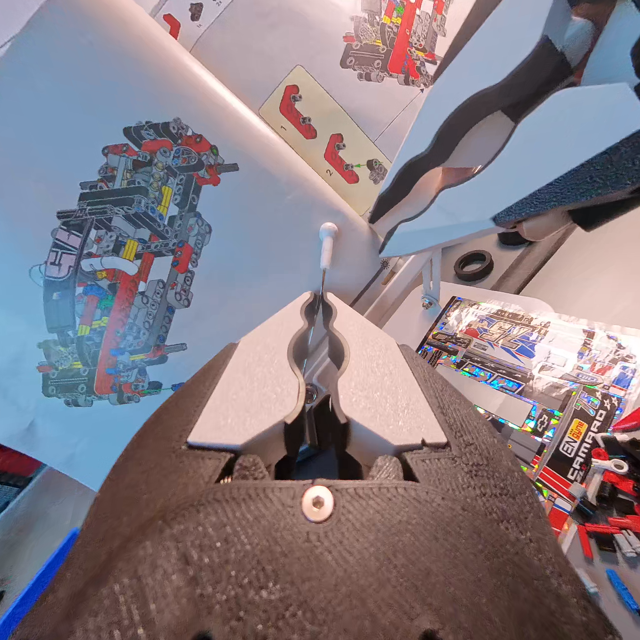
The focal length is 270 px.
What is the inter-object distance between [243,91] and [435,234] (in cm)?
13.2

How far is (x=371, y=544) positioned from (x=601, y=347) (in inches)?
11.04

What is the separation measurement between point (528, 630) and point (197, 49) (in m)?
0.237

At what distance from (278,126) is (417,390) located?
0.160m

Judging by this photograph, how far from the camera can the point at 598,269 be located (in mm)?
255

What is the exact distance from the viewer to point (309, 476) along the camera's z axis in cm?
31.0

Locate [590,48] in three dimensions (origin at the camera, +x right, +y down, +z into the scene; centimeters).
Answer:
(9.3, -9.3, 9.3)

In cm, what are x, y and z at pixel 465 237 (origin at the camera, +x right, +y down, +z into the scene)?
(6.2, -3.5, 11.4)

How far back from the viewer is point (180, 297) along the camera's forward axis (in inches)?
5.54

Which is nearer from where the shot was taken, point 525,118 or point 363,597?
point 363,597

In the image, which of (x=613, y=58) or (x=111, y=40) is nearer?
(x=613, y=58)

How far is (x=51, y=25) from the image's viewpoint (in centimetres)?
11.3

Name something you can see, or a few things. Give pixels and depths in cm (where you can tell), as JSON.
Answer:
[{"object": "white book stand", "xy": [398, 280], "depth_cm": 16.1}, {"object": "open instruction booklet", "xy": [242, 214], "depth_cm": 14.1}, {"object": "blue bin", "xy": [38, 585]}, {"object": "black tyre", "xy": [472, 266], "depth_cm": 34.9}, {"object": "shiny sticker sheet", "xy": [519, 356], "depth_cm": 24.7}]

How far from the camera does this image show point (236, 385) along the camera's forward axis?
7.9cm

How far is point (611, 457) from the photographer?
0.179 m

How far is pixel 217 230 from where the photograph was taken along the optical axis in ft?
0.459

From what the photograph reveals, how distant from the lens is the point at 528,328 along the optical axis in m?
0.257

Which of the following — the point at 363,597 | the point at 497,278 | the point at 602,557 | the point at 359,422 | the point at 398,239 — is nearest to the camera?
the point at 363,597
